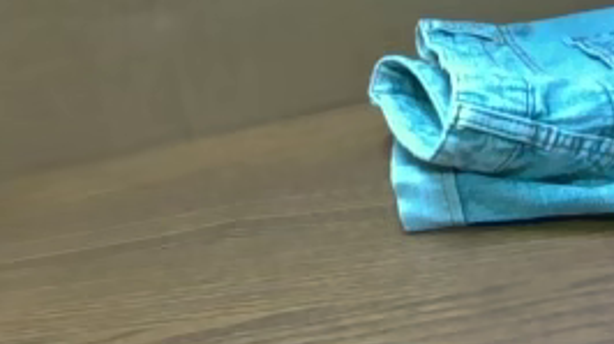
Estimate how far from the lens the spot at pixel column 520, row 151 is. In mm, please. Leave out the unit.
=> 417
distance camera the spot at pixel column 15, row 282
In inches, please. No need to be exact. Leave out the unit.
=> 19
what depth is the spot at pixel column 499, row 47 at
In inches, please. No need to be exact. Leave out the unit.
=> 20
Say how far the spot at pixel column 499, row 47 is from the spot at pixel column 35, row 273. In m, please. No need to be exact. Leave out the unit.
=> 0.35
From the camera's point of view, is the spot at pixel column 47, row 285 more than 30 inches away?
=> No.
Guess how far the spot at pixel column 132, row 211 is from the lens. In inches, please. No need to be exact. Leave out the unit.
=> 22
